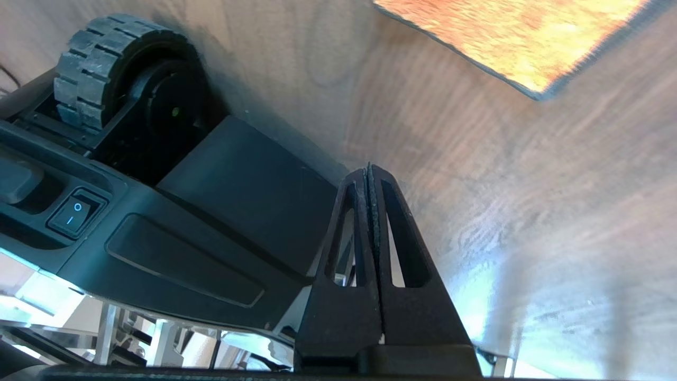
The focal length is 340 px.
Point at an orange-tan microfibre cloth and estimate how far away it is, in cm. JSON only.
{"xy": [532, 40], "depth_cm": 21.2}
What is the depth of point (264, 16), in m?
0.29
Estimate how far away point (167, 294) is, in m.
0.25
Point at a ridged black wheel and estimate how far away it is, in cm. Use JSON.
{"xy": [120, 43], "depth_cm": 28.2}
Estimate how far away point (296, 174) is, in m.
0.38
